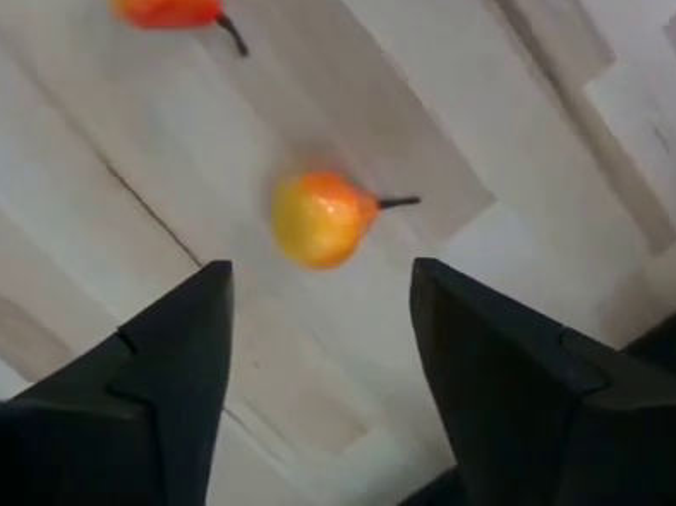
Operator: Is the gripper lined up with the dark stem at <225, 23> to within 30 mm?
Robot: No
Operator: Along the approach vector, what's the offset from the TCP to the dark stem at <225, 23>?
Robot: Around 85 mm to go.
